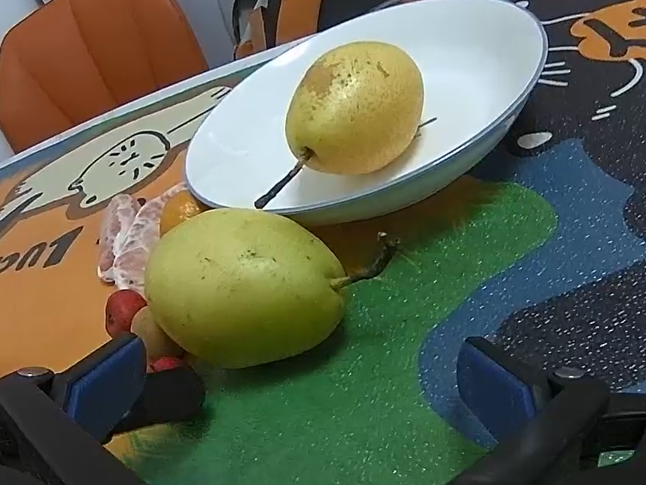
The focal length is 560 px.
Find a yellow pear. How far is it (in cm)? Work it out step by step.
Position in the image: (357, 105)
Opposite edges: (313, 61), (349, 175)
Size in the image = √((349 - 313)² + (175 - 61)²) = 120 px
Real size ≈ 5.7 cm
Distance = focal length × real size / size in the image = 560 × 5.7 / 120 = 26.6 cm
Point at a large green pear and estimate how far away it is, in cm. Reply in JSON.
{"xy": [245, 286], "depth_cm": 18.7}
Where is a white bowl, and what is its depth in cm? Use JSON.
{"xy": [492, 49], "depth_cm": 29.0}
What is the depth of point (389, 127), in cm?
25.1
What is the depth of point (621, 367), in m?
0.148
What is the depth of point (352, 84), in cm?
24.7
